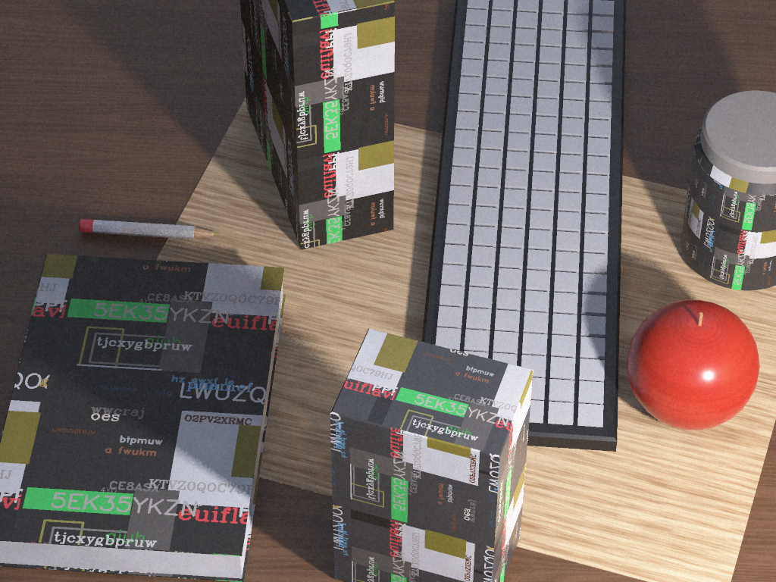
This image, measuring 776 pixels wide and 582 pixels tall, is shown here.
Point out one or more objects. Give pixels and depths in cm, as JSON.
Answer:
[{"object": "pencil", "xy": [143, 229], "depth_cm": 154.7}]

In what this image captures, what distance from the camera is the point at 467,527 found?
127.6 cm

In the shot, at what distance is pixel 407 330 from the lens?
4.907 feet

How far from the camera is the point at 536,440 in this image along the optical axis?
1422mm

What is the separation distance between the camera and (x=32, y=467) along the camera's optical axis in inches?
54.38

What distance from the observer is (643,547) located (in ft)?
4.514

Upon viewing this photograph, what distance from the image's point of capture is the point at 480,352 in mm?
1460

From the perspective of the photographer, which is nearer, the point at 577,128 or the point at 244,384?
the point at 244,384

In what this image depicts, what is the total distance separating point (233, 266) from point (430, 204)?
0.161 metres

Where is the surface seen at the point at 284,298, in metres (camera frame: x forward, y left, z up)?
(1.513, 0.070, -0.005)

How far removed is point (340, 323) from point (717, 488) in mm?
276

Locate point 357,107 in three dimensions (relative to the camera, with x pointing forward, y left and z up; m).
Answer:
(1.461, 0.020, 0.120)

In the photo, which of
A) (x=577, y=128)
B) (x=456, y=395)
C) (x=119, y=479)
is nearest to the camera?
(x=456, y=395)

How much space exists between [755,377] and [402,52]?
42.5cm

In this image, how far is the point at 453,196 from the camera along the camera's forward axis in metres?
1.557

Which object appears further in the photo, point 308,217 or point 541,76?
point 541,76

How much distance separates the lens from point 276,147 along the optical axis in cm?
154.9

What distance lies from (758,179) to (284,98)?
0.315m
